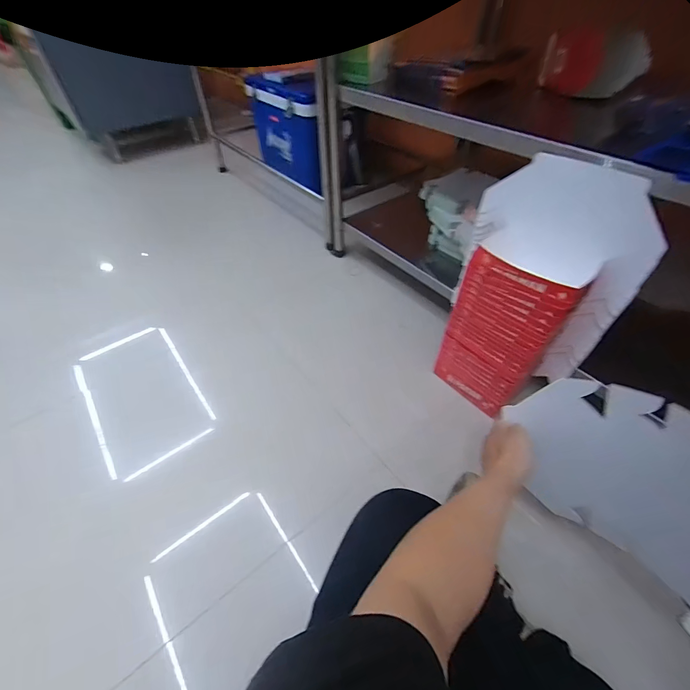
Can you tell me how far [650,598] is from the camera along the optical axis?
514mm

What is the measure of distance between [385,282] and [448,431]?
51.4 cm

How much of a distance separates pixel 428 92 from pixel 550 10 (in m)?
0.284

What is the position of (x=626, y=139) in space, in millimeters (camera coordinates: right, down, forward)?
(603, -440, 719)

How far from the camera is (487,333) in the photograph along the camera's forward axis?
64.3cm

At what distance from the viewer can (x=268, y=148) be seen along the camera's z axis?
1.589 m

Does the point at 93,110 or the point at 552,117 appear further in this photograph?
the point at 93,110

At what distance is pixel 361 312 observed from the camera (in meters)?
1.219

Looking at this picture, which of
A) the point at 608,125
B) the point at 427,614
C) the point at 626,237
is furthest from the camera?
the point at 608,125

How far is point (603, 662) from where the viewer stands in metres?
0.540

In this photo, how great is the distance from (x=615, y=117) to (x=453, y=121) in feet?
1.158

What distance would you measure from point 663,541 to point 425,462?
2.089ft

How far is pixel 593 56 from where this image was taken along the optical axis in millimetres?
718

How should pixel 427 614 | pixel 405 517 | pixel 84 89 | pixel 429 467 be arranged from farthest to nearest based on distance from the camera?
1. pixel 84 89
2. pixel 429 467
3. pixel 405 517
4. pixel 427 614

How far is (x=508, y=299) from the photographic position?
575 millimetres

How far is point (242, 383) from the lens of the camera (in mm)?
2338

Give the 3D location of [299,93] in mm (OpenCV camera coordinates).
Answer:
(-178, -972, 1297)

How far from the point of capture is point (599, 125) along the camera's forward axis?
79.1 centimetres

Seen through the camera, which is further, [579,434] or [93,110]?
[93,110]

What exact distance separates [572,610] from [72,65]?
8.800ft

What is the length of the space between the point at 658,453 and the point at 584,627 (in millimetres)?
367

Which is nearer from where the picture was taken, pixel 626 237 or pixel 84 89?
pixel 626 237

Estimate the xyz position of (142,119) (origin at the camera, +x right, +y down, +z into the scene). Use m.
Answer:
(-1.095, -1.222, 1.817)
